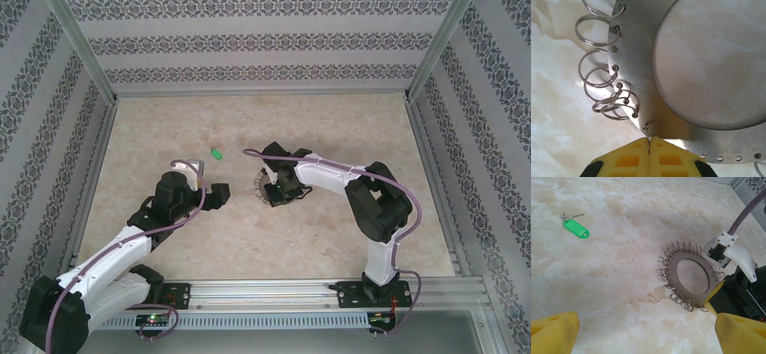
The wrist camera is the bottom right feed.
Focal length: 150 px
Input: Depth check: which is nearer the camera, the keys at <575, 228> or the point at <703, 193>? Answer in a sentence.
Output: Measured from the camera, the closer of the keys at <575, 228> and the point at <703, 193> is the keys at <575, 228>.
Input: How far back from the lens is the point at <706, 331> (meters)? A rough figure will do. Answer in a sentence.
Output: The z-distance from the camera to the point at <706, 331> is 0.26 meters.
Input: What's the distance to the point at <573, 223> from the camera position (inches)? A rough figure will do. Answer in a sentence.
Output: The z-distance from the camera to the point at <573, 223> is 10 inches.
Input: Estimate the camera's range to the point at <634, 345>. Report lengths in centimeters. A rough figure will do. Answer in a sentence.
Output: The point at <634, 345> appears at a camera distance of 21 centimeters.
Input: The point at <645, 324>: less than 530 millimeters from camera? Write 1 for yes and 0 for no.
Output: 1
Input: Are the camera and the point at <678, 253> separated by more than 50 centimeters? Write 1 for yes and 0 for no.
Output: 0
